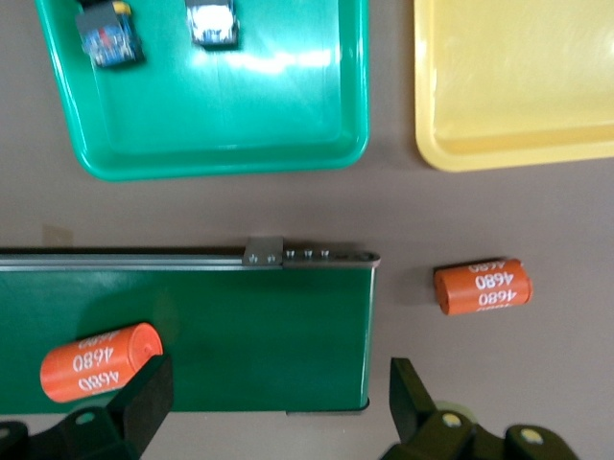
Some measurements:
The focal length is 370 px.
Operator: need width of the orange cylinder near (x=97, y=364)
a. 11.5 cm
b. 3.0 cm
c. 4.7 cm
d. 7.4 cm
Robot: c
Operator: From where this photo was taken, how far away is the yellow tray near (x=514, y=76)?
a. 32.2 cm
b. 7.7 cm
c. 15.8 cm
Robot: a
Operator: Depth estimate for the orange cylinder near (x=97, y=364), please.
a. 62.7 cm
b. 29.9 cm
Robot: b
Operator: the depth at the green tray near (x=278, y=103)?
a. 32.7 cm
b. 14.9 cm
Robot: a
